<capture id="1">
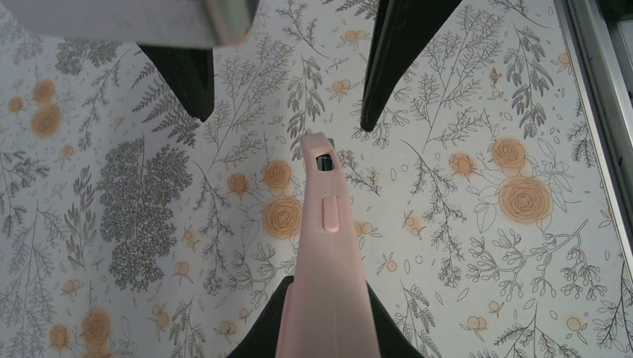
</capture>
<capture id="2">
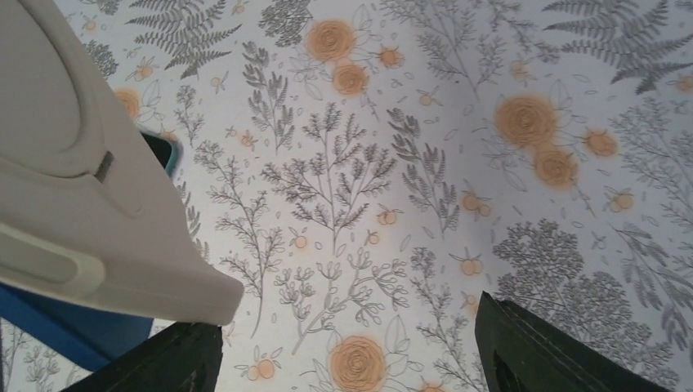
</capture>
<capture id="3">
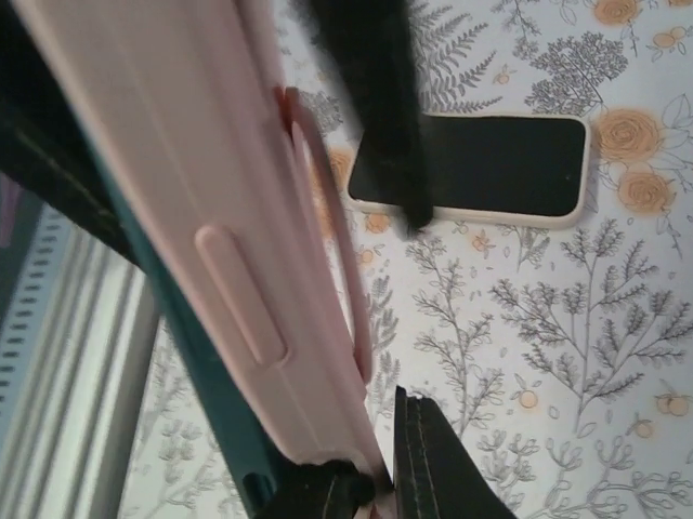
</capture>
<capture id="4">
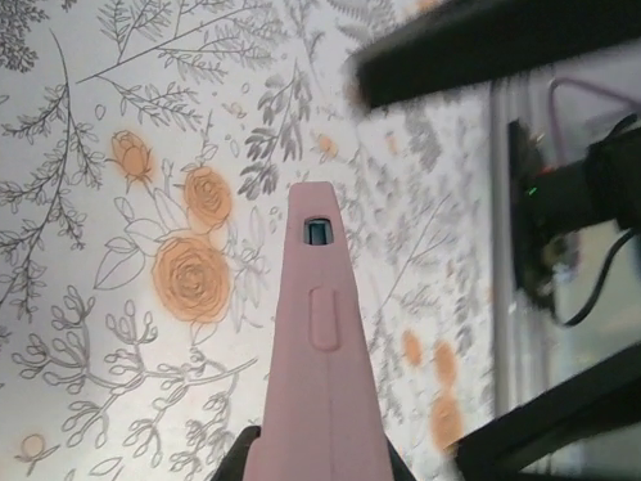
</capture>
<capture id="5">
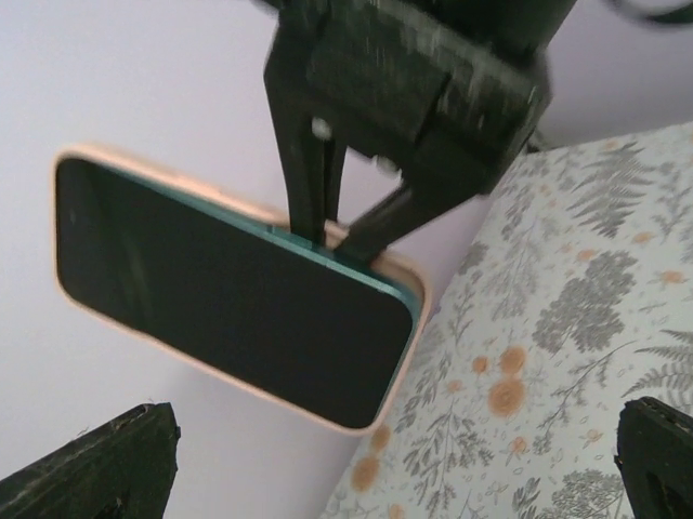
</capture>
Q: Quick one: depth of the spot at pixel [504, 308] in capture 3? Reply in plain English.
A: The depth of the spot at pixel [504, 308] in capture 3 is 26.4 cm.
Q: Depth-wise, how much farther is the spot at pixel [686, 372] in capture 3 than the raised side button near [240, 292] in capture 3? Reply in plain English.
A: Relative to the camera, the spot at pixel [686, 372] in capture 3 is deeper than the raised side button near [240, 292] in capture 3 by 16.7 cm.
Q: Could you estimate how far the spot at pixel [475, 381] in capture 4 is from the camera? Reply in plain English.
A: In camera coordinates, the spot at pixel [475, 381] in capture 4 has a depth of 39.4 cm.
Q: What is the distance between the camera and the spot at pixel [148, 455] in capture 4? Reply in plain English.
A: The camera's distance to the spot at pixel [148, 455] in capture 4 comes out to 19.5 cm.
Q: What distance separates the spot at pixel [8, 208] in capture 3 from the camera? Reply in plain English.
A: Seen from the camera, the spot at pixel [8, 208] in capture 3 lies at a depth of 44.9 cm.
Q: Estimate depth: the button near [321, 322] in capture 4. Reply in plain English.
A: The estimated depth of the button near [321, 322] in capture 4 from the camera is 9.3 cm.
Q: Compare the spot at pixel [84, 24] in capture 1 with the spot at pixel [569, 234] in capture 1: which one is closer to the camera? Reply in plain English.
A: Looking at the spot at pixel [84, 24] in capture 1 and the spot at pixel [569, 234] in capture 1, the camera sits closer to the spot at pixel [84, 24] in capture 1.
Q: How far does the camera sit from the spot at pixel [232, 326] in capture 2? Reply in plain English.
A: The camera sees the spot at pixel [232, 326] in capture 2 at a depth of 25.9 cm.
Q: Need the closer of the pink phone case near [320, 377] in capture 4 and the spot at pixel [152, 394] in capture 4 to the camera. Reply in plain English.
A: Of the pink phone case near [320, 377] in capture 4 and the spot at pixel [152, 394] in capture 4, the one in front from the camera's view is the pink phone case near [320, 377] in capture 4.
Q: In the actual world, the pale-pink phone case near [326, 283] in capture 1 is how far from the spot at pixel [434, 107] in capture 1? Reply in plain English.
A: distance from the pale-pink phone case near [326, 283] in capture 1 to the spot at pixel [434, 107] in capture 1 is roughly 26.2 cm
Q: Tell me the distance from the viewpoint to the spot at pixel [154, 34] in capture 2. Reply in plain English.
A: Seen from the camera, the spot at pixel [154, 34] in capture 2 lies at a depth of 31.9 cm.
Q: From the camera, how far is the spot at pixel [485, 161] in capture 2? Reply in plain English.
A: The camera is separated from the spot at pixel [485, 161] in capture 2 by 26.6 cm.
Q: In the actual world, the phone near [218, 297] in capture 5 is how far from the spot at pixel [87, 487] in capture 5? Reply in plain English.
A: As the crow flies, the phone near [218, 297] in capture 5 to the spot at pixel [87, 487] in capture 5 is 10.8 cm.
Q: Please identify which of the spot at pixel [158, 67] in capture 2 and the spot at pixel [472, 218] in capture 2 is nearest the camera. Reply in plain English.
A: The spot at pixel [158, 67] in capture 2 and the spot at pixel [472, 218] in capture 2 differ in depth, and the closer of them is the spot at pixel [472, 218] in capture 2.
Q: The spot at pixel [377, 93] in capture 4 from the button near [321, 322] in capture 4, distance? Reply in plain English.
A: The vector from the spot at pixel [377, 93] in capture 4 to the button near [321, 322] in capture 4 has a length of 3.8 cm.
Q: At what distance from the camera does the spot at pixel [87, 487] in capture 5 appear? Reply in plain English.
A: From where the picture was taken, the spot at pixel [87, 487] in capture 5 is about 7.3 cm away.
